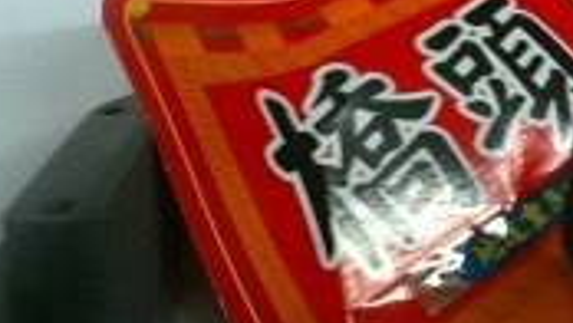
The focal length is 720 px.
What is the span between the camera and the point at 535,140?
0.392 ft

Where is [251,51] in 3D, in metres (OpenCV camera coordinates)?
(-0.006, -0.018, 0.119)

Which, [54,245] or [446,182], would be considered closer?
[54,245]

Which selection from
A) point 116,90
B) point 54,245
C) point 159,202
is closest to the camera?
point 54,245

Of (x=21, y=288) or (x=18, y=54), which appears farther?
(x=18, y=54)

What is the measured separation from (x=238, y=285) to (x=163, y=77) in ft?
0.106

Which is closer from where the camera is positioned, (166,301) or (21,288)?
(21,288)

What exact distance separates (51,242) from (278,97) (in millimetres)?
52

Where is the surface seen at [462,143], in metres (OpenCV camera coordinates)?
(0.029, -0.003, 0.117)

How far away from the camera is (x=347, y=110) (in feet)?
0.385

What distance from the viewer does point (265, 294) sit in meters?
0.100

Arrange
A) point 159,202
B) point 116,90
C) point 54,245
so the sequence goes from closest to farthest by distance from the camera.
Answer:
1. point 54,245
2. point 159,202
3. point 116,90

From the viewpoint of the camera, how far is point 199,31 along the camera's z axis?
11.8cm

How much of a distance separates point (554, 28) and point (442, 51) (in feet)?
0.079

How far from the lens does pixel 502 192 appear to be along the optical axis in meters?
0.114

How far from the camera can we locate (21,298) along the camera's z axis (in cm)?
7.5

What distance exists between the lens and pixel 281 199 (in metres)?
0.107

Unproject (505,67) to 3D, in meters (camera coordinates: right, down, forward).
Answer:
(0.039, -0.017, 0.125)

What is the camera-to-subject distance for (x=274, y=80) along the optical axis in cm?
11.8

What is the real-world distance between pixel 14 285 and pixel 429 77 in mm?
76

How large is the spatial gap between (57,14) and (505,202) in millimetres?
79

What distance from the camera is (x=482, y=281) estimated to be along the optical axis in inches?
4.27
